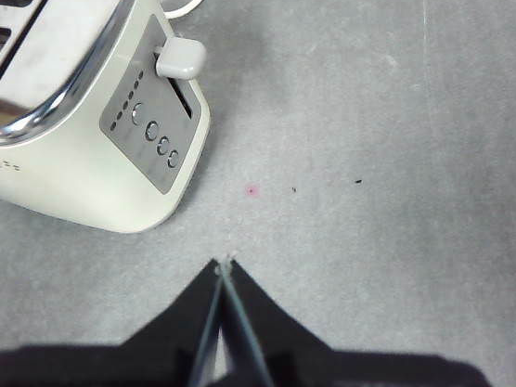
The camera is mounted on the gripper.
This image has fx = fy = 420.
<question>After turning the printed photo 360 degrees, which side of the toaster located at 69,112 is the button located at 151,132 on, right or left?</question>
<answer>right</answer>
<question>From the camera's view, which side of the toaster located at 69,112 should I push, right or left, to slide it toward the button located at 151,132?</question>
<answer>left</answer>
